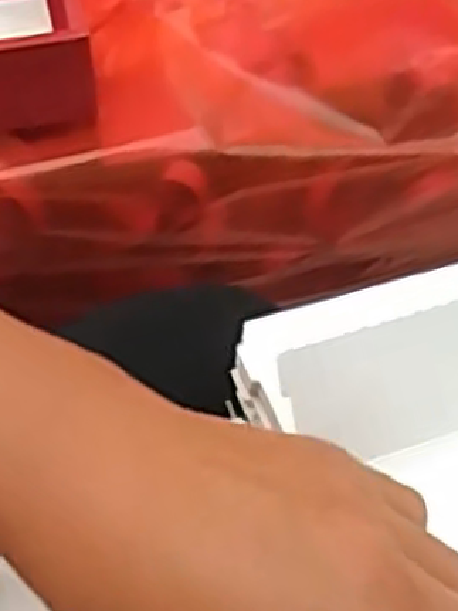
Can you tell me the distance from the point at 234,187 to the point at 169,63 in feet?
0.290

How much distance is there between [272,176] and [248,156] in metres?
0.017

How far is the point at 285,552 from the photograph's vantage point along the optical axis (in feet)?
0.795

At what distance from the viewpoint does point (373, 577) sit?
0.252 metres

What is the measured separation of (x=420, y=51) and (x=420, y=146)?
47mm

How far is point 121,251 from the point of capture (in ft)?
1.858

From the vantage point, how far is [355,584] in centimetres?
24.8

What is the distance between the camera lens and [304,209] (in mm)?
561

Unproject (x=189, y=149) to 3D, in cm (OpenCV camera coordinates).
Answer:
(-2.0, -7.7, 51.1)

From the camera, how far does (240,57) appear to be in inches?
22.39

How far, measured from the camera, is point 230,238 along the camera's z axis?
1.862 feet

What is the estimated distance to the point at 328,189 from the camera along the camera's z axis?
21.98 inches

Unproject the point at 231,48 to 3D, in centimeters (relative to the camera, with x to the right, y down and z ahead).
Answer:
(0.1, -14.0, 56.9)

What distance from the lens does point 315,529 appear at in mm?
251

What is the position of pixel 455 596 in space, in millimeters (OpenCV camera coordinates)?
(61, 79, 273)
